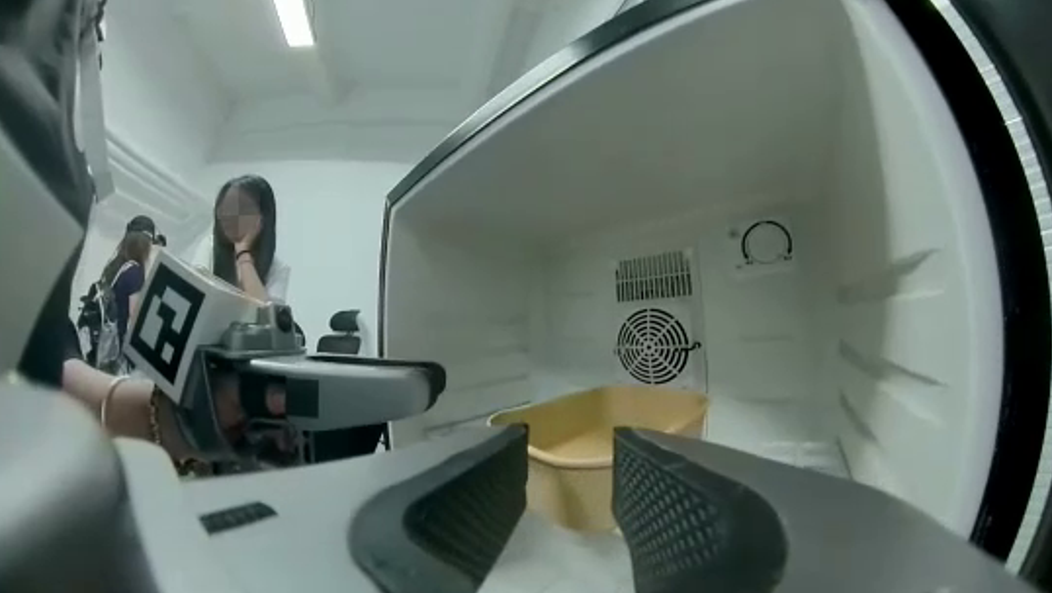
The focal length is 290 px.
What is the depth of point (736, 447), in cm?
24.6
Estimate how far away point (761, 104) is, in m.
0.126
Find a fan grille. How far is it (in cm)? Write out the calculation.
Position in the image: (654, 345)
Edge pixels: (626, 319), (679, 372)
Span in pixels = √((679 - 626)² + (372 - 319)²) = 75 px
Physical span ≈ 8.0 cm
Distance = focal length × physical span / span in pixels = 290 × 8.0 / 75 = 30.9 cm
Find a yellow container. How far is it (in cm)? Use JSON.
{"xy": [571, 431], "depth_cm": 24.7}
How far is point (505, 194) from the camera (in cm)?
24.6
